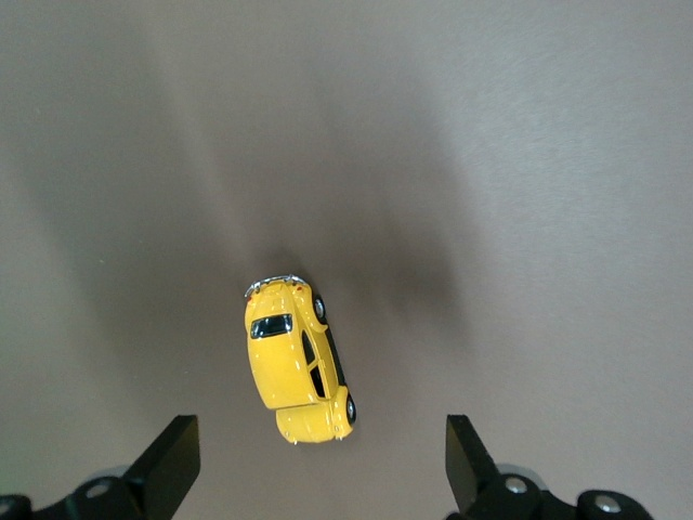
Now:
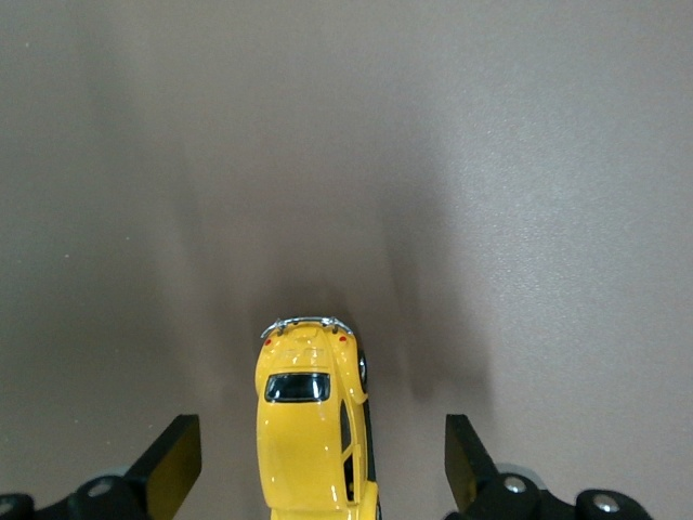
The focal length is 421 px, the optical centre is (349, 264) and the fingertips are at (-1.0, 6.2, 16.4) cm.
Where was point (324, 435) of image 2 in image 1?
[293, 355]
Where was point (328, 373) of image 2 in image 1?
[290, 314]
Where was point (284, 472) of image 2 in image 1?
[271, 384]
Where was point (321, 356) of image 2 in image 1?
[285, 303]
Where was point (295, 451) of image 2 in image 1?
[275, 369]
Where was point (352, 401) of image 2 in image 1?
[312, 331]
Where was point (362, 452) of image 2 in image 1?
[327, 363]
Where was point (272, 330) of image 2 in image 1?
[252, 290]
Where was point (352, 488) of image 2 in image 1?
[322, 388]
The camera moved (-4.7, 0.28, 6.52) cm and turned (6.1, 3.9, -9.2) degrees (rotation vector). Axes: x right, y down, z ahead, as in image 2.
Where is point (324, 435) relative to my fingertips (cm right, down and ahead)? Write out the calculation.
Match in image 1: (293, 355)
Lens distortion: small
Corrected for the turn = (293, 355) rotated by (-6.1, -3.9, 9.2) degrees = (243, 391)
Disparity in x = 243 - 324 = -81 px
Pixels from centre = 243 - 349 = -106 px
Depth = (focal length · move right - pixels from centre · move ahead) / disparity = (421 · (-4.7) - (-106) · 6.52) / (-81) = (-1978.7 - (-691.12)) / (-81) = -1287.58 / (-81) = 15.9 cm
Right of the camera = (x - centre x) · depth / focal length = (324 - 349) · 15.9 / 421 = -0.9 cm
Down from the camera = (y - centre y) · depth / focal length = (435 - 264) · 15.9 / 421 = 6.5 cm
From the fingertips = (right, down, depth) - fingertips = (-0.9, 6.5, 15.9) - (-1.0, 6.2, 16.4) = (0.1, 0.3, -0.5) cm
Between the fingers? yes
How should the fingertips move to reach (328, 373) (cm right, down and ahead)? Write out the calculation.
Match in image 1: (290, 314)
Lens distortion: small
Corrected for the turn = (290, 314) rotated by (-6.1, -3.9, 9.2) degrees = (248, 348)
Disparity in x = 248 - 328 = -80 px
Pixels from centre = 248 - 349 = -101 px
Depth = (focal length · move right - pixels from centre · move ahead) / disparity = (421 · (-4.7) - (-101) · 6.52) / (-80) = (-1978.7 - (-658.52)) / (-80) = -1320.18 / (-80) = 16.5 cm
Right of the camera = (x - centre x) · depth / focal length = (328 - 349) · 16.5 / 421 = -0.8 cm
Down from the camera = (y - centre y) · depth / focal length = (373 - 264) · 16.5 / 421 = 4.3 cm
From the fingertips = (right, down, depth) - fingertips = (-0.8, 4.3, 16.5) - (-1.0, 6.2, 16.4) = (0.2, -1.9, 0.1) cm
Between the fingers? no
